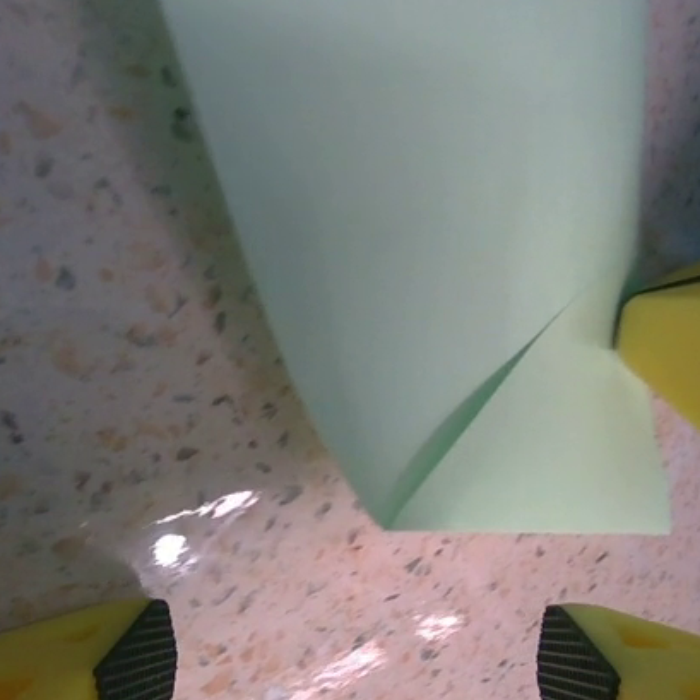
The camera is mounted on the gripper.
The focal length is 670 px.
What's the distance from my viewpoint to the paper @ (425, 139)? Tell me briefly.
Somewhere near 103 mm.
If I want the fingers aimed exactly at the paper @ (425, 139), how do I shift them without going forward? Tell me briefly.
10 mm right and 60 mm up.
